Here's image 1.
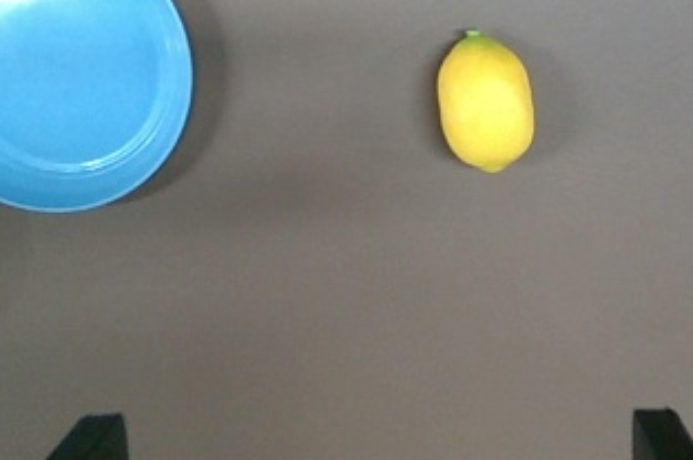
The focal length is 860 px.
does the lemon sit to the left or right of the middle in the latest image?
right
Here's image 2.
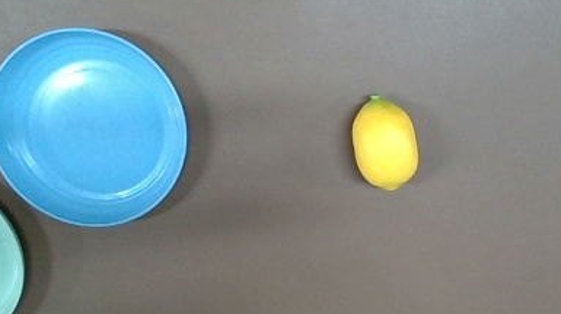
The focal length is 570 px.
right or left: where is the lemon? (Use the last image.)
right
